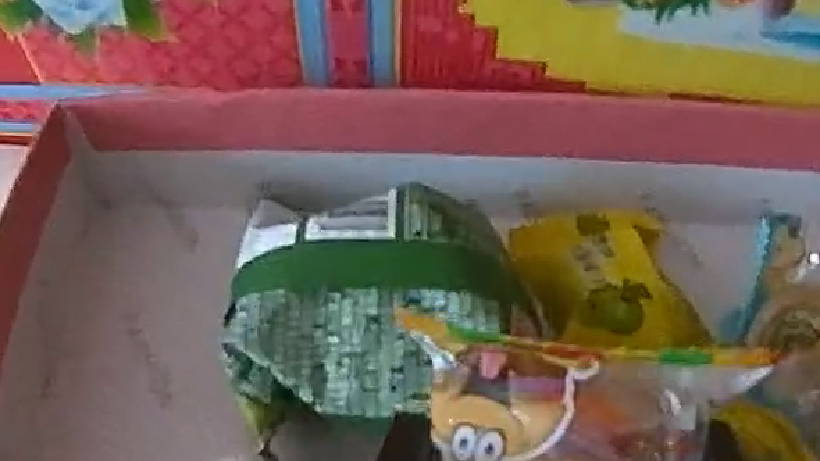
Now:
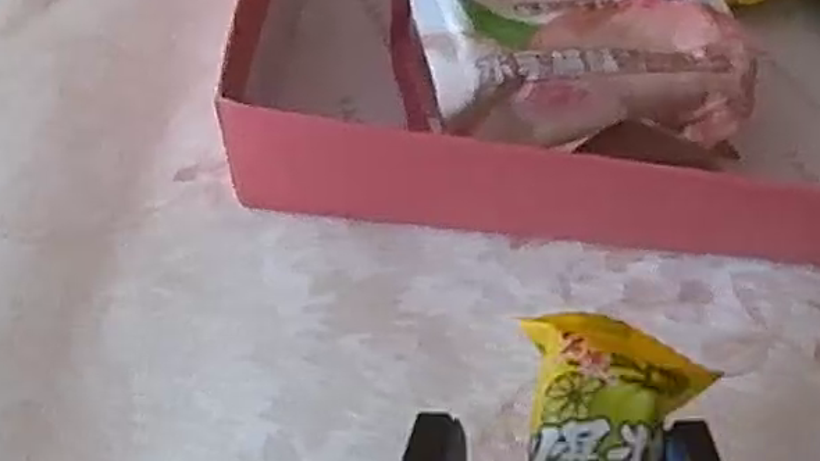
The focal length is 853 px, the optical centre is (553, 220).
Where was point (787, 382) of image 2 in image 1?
out of view
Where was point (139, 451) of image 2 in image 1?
out of view
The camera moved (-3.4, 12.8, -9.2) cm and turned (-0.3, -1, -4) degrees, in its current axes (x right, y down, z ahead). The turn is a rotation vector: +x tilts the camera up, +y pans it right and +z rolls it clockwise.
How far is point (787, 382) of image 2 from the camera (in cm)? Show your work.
Match in image 1: out of view, so can't triangulate
Depth: about 16.9 cm
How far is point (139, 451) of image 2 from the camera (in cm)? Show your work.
Match in image 1: out of view, so can't triangulate
Depth: about 13.8 cm
